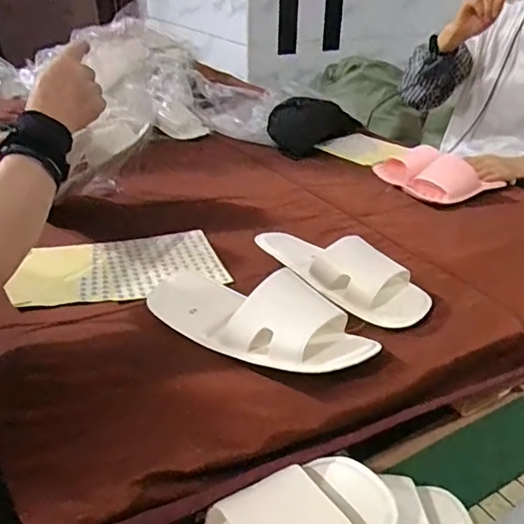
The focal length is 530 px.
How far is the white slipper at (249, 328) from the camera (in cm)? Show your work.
Opposite edges: (152, 290), (381, 347)
Physical size parallel to the image plane ≈ 26.9 cm
Size in pixels = √((381 - 152)² + (347 - 290)²) = 236 px
Depth = focal length × physical size / size in pixels = 530 × 26.9 / 236 = 60.4 cm
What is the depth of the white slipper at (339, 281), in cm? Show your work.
Opposite edges: (265, 232), (407, 328)
Physical size parallel to the image plane ≈ 22.5 cm
Size in pixels = √((407 - 265)² + (328 - 232)²) = 171 px
Depth = focal length × physical size / size in pixels = 530 × 22.5 / 171 = 69.7 cm
